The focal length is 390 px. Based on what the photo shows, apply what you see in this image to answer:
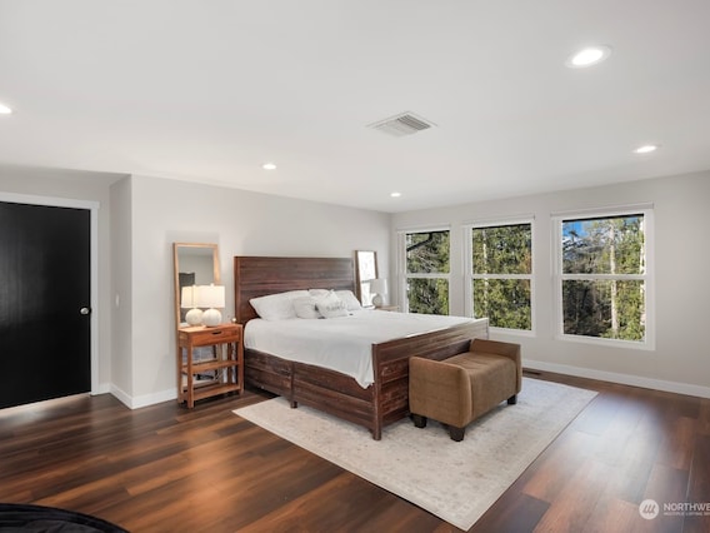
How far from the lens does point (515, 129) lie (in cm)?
283

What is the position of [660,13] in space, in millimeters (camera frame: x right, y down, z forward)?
(1200, -997, 1579)

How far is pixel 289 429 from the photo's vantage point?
10.8 ft

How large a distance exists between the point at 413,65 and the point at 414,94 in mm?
318

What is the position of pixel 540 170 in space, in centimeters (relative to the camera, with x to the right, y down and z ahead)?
(190, -98, 406)

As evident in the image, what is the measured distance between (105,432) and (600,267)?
5670mm

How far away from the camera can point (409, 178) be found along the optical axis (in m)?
4.31

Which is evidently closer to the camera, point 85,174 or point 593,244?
point 85,174

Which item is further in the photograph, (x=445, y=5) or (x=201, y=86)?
(x=201, y=86)

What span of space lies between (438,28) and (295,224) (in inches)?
156

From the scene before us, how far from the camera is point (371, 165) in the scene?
3.76m

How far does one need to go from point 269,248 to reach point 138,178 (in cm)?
174

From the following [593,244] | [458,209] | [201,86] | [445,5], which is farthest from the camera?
[458,209]

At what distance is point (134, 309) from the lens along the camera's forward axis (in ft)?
12.6

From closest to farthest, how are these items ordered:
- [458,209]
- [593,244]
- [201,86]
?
[201,86] → [593,244] → [458,209]

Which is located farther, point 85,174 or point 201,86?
point 85,174

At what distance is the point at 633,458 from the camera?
9.37 feet

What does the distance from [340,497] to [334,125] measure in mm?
2411

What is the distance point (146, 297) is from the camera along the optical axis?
155 inches

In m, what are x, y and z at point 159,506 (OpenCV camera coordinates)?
(-1.16, 1.42, 2.24)

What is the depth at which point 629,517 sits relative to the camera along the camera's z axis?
2.22 metres

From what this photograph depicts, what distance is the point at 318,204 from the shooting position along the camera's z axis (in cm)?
573

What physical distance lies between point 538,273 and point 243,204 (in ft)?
13.1
